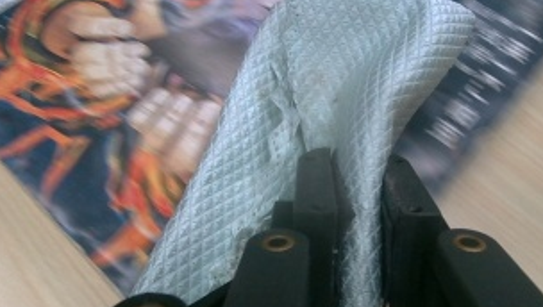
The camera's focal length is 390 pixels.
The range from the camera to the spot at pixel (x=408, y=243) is 6.9 cm.
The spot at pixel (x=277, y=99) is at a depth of 10.3 cm.
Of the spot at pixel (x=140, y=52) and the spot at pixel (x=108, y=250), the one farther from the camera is the spot at pixel (x=140, y=52).
